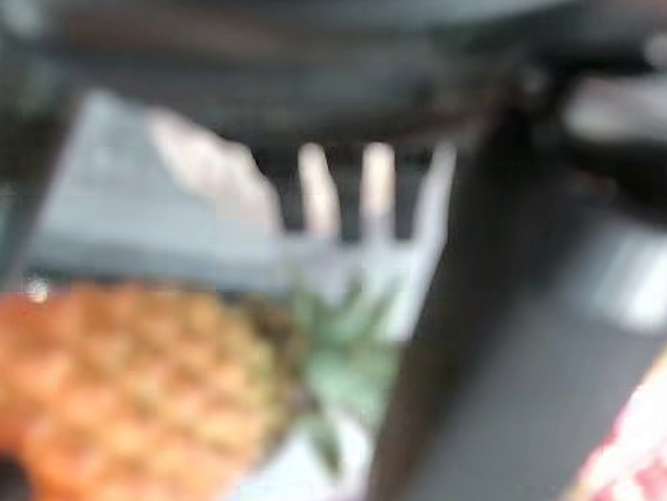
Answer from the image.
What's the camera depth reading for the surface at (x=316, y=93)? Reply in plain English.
The surface at (x=316, y=93) sits about 6.7 centimetres away.
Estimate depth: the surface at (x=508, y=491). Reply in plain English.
The camera is 7.3 centimetres from the surface at (x=508, y=491).
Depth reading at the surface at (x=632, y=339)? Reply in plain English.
About 5.2 centimetres from the camera.
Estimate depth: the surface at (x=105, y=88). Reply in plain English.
The surface at (x=105, y=88) sits about 7.5 centimetres away.
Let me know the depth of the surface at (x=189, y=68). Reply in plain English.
It's roughly 6.8 centimetres from the lens.
